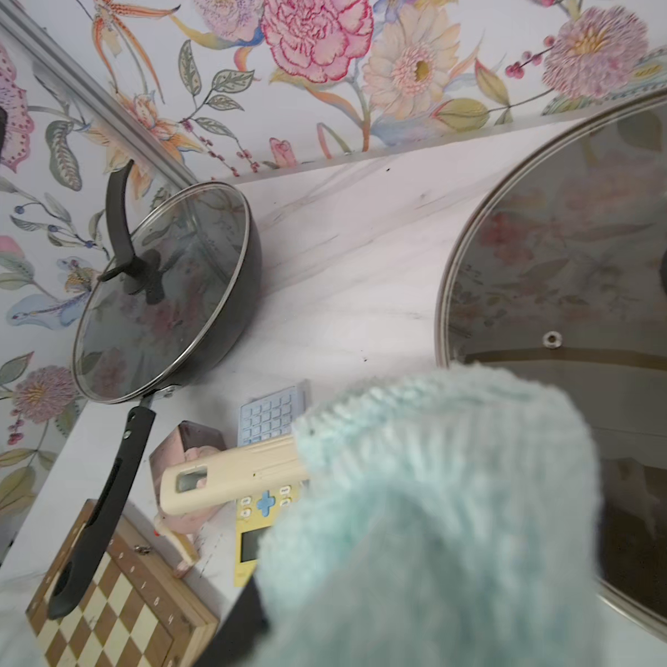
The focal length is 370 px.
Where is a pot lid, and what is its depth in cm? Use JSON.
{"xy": [144, 323], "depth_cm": 46.9}
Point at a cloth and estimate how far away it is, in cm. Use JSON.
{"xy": [426, 561], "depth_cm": 7.0}
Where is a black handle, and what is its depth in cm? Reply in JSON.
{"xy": [74, 580], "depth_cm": 28.3}
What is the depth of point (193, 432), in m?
0.394
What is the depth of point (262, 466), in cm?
25.2
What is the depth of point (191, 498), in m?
0.258
